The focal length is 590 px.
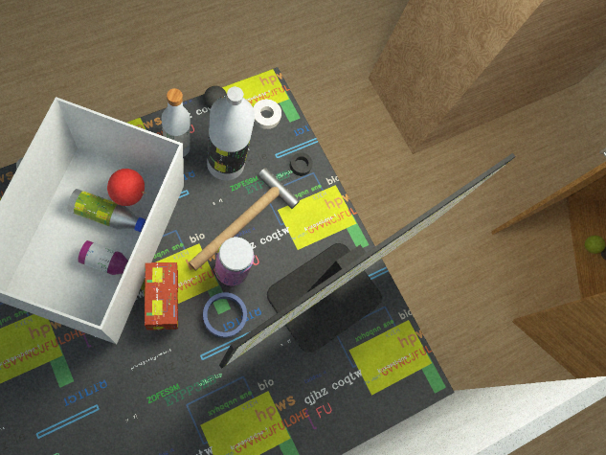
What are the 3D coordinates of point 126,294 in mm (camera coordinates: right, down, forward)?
(-338, 129, 1110)

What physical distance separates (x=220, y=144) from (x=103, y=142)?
261 millimetres

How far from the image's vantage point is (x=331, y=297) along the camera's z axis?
4.273ft

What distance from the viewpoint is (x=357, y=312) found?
51.28 inches

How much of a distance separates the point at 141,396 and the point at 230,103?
0.610 m

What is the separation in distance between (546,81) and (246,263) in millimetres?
1724

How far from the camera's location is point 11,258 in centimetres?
115.3

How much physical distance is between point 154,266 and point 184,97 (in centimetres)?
129.1

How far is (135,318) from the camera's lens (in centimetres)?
122.1

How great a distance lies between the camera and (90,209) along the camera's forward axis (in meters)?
1.220

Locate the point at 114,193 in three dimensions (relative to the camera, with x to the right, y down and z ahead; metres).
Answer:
(-0.386, -0.069, 1.183)

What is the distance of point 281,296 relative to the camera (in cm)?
128.3

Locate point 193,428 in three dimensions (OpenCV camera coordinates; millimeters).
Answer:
(-221, 406, 1177)

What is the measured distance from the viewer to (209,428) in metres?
1.182

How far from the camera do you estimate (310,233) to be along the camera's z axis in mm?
1350

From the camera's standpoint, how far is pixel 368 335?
51.24 inches

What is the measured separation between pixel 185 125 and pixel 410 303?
1.292 metres

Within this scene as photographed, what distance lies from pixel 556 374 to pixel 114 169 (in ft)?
5.855
